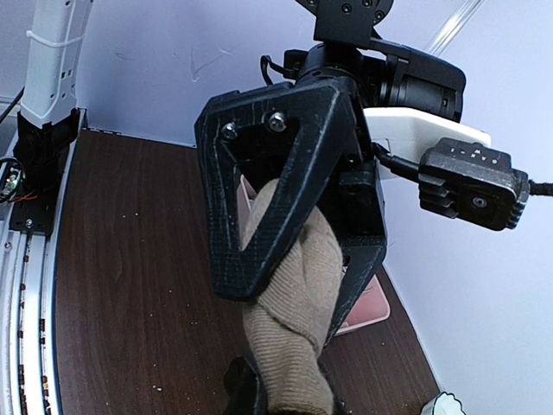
The depth of the surface at x=33, y=124 is 25.0 centimeters.
From where the picture was taken, the surface at x=498, y=149 is about 52.3 centimeters away.
The depth of the surface at x=80, y=89 is 47.4 centimeters.
